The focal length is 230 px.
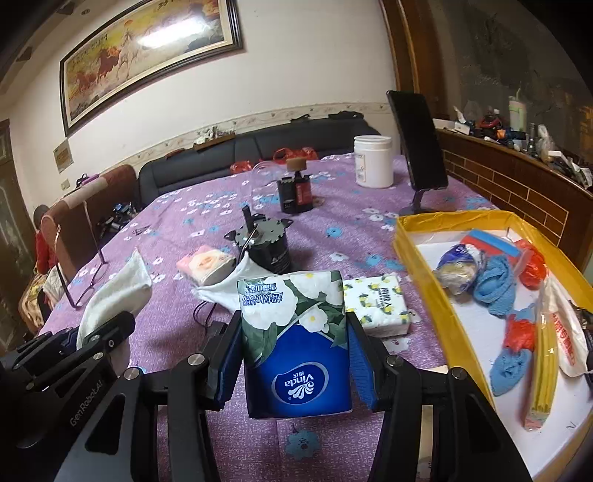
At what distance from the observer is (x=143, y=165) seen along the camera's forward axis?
1.42 metres

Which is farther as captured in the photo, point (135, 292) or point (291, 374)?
point (135, 292)

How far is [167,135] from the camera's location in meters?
1.44

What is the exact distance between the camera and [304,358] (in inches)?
3.74

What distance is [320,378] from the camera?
0.09m

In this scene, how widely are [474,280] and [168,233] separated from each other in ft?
1.64

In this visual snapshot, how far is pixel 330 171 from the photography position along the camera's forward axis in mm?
581

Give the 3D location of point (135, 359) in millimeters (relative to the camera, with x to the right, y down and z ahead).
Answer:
(-163, 107, 176)

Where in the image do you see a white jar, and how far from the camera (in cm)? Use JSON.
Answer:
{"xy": [372, 161], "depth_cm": 41.1}

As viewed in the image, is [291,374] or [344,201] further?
[344,201]

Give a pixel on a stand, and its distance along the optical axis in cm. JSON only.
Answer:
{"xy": [417, 200], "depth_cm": 32.9}

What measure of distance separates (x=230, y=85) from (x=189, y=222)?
1.51 metres

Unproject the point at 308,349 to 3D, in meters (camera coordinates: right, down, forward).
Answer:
(0.007, 0.042, 0.096)

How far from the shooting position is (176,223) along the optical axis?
1.488 ft

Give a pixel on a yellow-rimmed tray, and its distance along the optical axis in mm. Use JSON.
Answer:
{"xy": [418, 255], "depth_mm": 187}

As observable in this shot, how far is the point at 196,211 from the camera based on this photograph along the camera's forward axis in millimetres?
492

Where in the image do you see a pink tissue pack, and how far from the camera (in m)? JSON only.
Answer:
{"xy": [206, 265], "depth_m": 0.254}

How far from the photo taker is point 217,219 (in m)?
0.42

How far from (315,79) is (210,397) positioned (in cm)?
190.0

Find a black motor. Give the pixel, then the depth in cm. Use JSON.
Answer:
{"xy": [267, 241], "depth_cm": 23.2}

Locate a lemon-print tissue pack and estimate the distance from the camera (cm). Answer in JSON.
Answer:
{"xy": [377, 300], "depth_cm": 17.3}

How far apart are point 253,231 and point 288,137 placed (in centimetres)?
139.8
